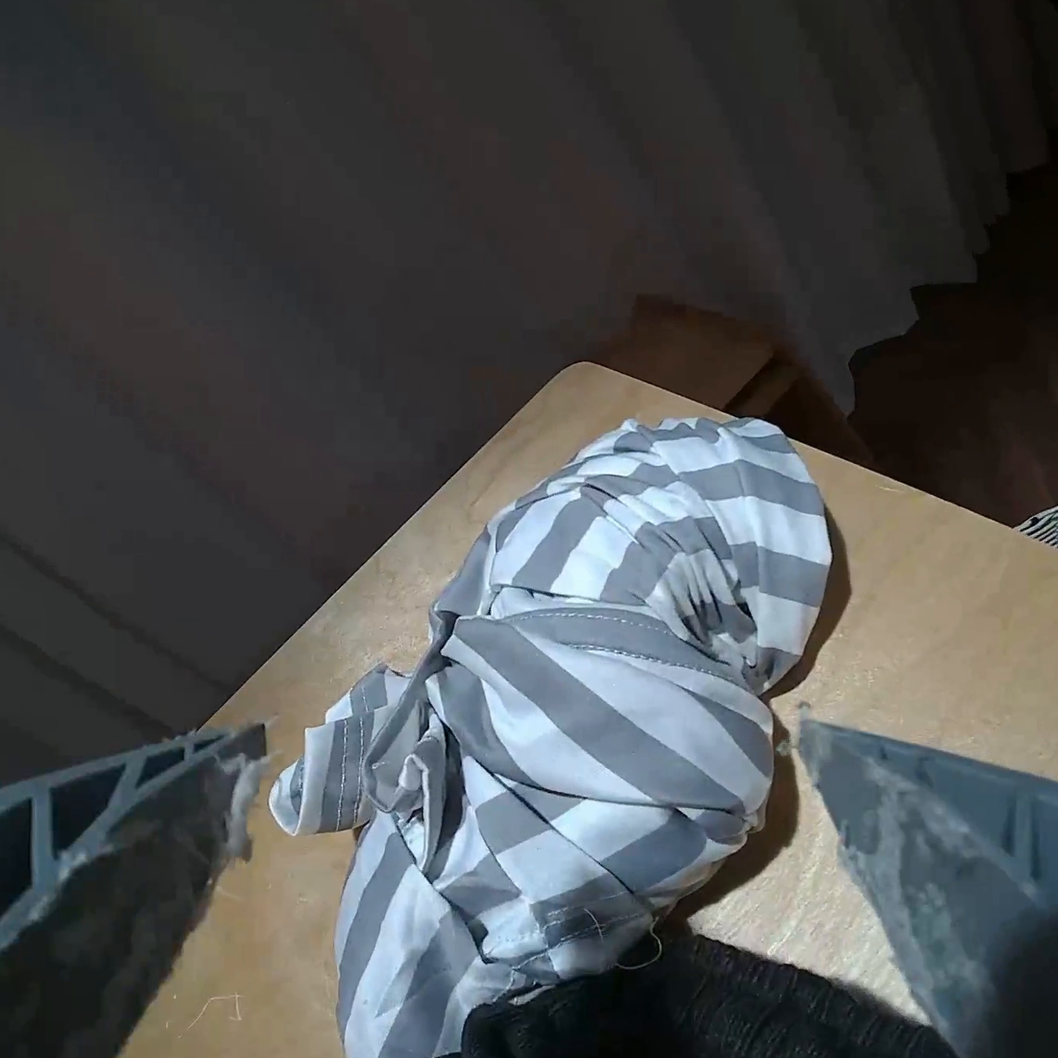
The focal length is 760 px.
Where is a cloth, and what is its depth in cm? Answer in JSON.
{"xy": [563, 769], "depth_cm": 20.7}
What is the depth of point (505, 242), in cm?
100.9
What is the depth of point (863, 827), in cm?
9.1
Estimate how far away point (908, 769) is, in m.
0.09
